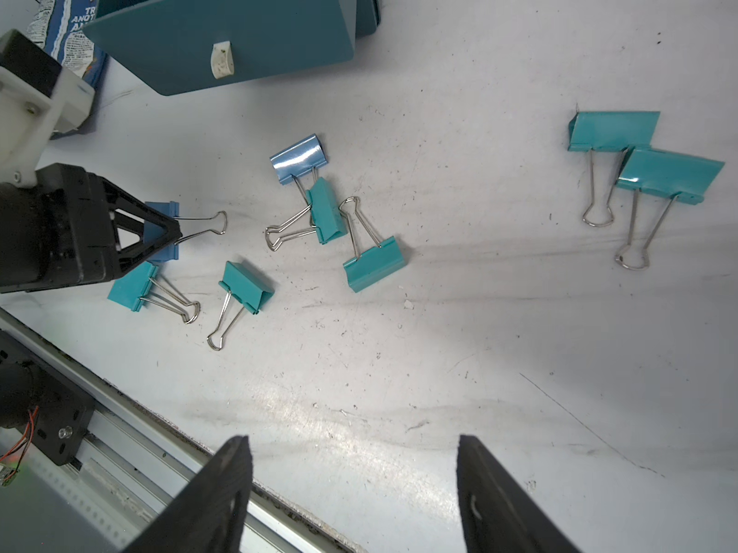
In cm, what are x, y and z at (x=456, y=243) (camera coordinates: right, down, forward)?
(7.3, -2.6, 26.6)

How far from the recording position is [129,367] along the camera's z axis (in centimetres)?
31.7

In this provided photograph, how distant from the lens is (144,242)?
0.725ft

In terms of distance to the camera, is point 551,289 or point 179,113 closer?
point 551,289

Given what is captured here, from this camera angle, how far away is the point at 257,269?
304 mm

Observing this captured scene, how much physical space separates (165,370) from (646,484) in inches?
15.89

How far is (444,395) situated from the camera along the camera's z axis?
24.8 centimetres

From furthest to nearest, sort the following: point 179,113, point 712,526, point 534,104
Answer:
point 179,113, point 534,104, point 712,526

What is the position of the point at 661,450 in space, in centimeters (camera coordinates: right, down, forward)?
(19.2, 10.7, 21.4)

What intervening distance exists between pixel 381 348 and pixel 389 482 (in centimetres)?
9.7

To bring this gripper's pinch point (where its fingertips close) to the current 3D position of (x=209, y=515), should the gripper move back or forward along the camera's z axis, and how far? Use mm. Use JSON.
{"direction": "back", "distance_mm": 29}

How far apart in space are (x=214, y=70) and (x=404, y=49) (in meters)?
0.19

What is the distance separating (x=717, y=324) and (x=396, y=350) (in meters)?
0.22

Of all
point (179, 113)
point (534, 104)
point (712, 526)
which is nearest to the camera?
point (712, 526)

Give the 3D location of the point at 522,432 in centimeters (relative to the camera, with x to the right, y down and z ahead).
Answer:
(11.1, 10.6, 23.2)

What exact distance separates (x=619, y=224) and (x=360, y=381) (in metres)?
0.23

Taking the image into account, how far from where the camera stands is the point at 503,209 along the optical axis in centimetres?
26.2

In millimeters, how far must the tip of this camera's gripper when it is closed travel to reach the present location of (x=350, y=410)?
176

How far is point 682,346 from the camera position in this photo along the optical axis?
0.725 ft

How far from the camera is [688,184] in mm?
228

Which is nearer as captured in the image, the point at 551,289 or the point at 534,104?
the point at 551,289

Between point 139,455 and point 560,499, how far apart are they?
37.1 centimetres

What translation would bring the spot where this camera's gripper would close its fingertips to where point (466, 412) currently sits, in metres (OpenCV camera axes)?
(0.078, 0.047, 0.147)

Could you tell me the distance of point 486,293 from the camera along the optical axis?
25.4cm

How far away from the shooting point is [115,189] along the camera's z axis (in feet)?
0.64

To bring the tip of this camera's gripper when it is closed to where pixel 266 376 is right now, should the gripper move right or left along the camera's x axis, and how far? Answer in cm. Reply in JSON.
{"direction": "left", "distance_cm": 9.2}

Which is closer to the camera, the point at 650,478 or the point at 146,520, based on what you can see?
the point at 650,478
